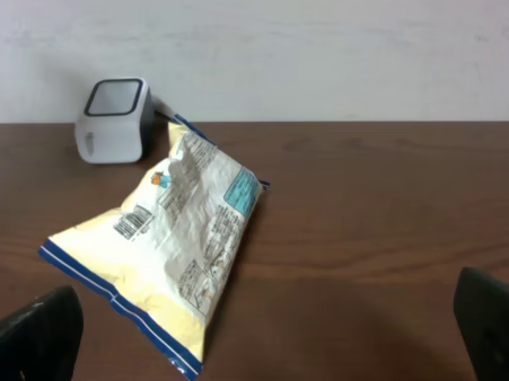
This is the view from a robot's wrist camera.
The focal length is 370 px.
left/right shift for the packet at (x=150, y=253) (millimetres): left 78
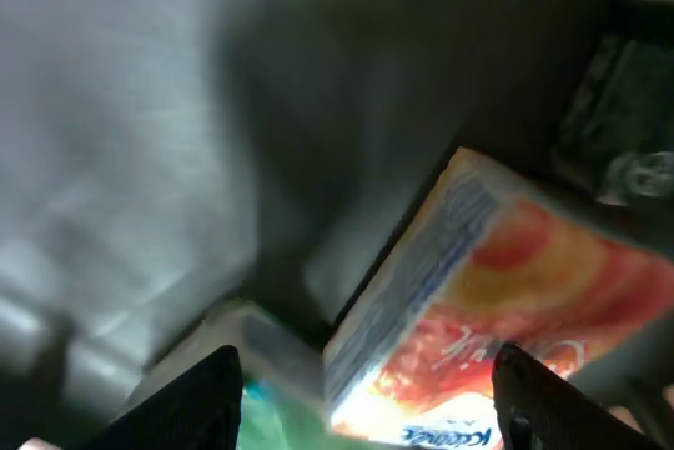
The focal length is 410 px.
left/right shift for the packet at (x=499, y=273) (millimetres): right 27
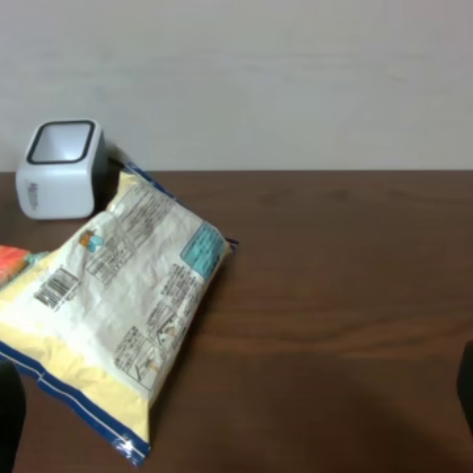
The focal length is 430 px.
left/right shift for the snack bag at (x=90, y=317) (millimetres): left 86
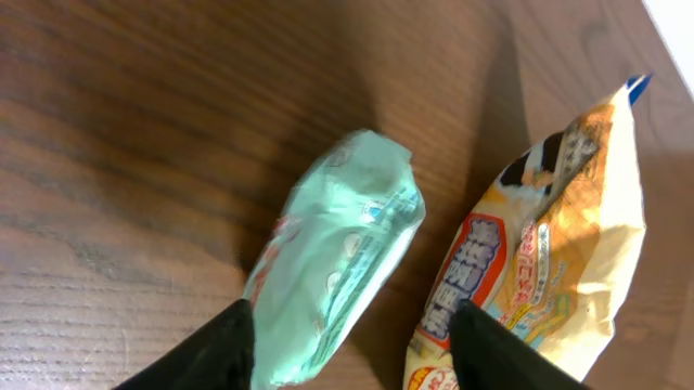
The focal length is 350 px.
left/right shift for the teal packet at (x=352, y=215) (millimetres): right 2
